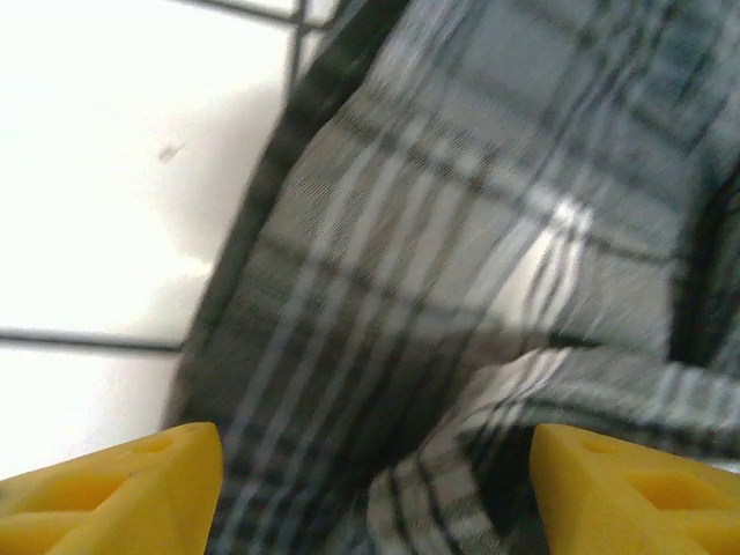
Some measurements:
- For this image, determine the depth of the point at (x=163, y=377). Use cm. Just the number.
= 13.3
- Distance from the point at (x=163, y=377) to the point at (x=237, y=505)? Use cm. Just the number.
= 4.3
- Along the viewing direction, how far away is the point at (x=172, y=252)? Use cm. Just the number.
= 13.0
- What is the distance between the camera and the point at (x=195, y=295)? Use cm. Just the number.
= 13.3
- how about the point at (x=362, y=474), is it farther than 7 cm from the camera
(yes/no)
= Yes.
